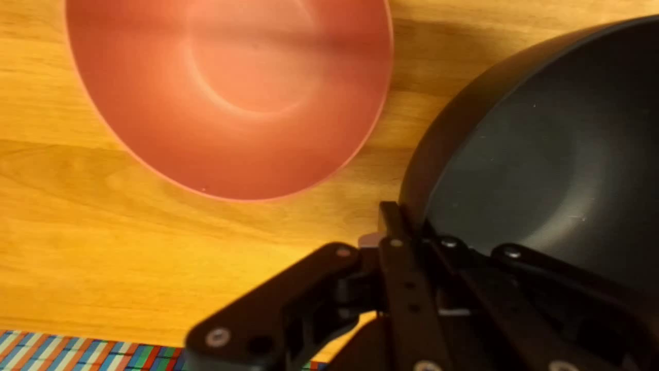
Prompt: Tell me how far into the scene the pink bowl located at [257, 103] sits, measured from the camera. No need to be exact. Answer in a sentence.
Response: The camera is 28 cm from the pink bowl located at [257, 103].

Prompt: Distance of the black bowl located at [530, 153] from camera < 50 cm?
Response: Yes.

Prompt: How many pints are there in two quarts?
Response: There are four pints in two quarts.

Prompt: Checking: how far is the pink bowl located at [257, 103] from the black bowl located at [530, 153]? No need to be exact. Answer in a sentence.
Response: They're about 18 cm apart.

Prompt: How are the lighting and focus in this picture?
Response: Warm, bright lighting with slightly soft focus

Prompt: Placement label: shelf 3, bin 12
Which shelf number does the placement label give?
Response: The label gives shelf 3.

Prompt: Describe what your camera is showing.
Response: A pink bowl and a dark bowl are on a wooden surface, with your black gripper at the rim of the dark bowl and a colourful striped material along the bottom left edge.

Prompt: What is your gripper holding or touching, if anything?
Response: The rim of the dark bowl

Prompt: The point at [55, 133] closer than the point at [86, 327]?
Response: Yes.

